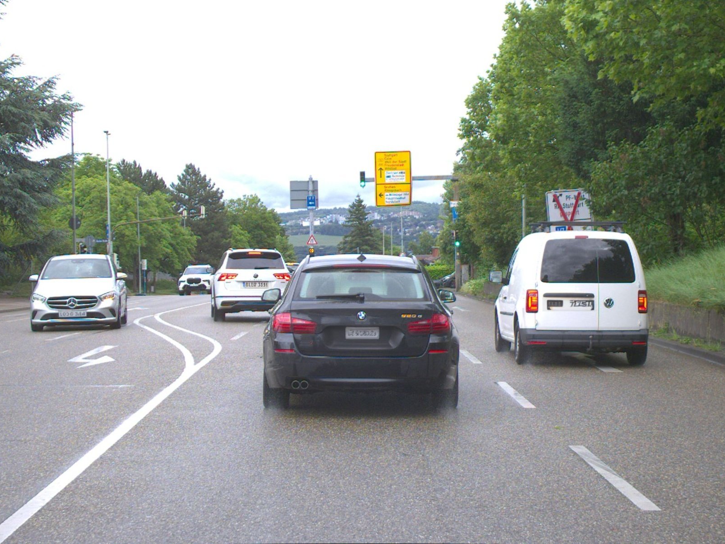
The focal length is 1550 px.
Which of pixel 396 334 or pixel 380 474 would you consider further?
pixel 396 334

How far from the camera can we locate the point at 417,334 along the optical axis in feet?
43.8

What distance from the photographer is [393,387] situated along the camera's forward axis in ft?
43.4

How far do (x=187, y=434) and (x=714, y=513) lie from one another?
5.20m

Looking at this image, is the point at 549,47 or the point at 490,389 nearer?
the point at 490,389

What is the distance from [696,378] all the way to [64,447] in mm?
9920

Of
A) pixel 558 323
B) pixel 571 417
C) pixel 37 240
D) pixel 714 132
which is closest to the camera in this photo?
pixel 571 417

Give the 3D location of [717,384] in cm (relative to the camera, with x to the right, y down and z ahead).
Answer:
(418, 131, 1831)

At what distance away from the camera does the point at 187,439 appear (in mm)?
12589

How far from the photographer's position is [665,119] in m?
34.7

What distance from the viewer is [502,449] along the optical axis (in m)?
12.1

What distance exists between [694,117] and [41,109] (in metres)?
38.4

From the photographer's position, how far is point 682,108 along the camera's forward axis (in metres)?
33.4

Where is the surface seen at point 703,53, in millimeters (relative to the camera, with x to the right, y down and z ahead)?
(6154, -3923, 28079)

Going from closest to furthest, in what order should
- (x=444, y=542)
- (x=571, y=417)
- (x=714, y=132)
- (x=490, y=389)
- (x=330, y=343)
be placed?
(x=444, y=542)
(x=330, y=343)
(x=571, y=417)
(x=490, y=389)
(x=714, y=132)

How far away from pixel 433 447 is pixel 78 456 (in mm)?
2707

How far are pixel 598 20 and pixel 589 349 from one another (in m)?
10.5

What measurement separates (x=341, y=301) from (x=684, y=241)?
24872 mm

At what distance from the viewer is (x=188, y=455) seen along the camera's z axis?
11.5m

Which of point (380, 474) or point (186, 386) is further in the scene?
point (186, 386)

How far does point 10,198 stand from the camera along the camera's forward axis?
5722 centimetres

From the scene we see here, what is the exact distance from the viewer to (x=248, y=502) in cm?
945

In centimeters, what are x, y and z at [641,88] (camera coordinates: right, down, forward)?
(613, -400, 3412)
